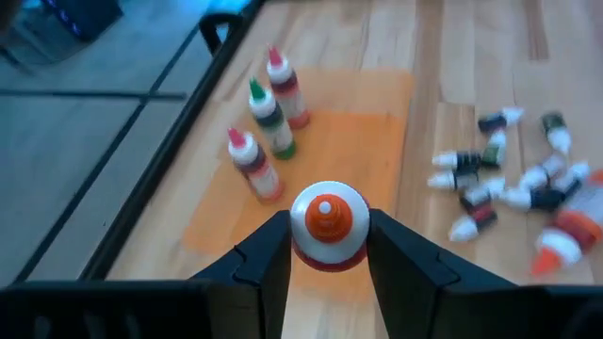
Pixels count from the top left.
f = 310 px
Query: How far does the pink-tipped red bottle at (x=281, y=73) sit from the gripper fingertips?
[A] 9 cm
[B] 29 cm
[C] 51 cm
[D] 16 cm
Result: B
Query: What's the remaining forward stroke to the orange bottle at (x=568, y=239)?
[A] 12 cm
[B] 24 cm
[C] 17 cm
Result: A
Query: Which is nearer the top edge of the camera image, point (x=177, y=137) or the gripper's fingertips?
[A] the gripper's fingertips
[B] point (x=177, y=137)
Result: B
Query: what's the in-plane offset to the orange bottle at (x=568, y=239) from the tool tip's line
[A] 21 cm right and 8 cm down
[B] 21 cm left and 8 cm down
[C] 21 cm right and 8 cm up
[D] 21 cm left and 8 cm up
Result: A
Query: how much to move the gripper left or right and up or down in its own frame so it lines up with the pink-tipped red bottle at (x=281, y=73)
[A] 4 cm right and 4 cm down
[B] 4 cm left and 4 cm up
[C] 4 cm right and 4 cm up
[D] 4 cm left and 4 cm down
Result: B
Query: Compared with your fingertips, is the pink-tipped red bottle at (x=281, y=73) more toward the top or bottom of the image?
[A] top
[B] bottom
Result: A
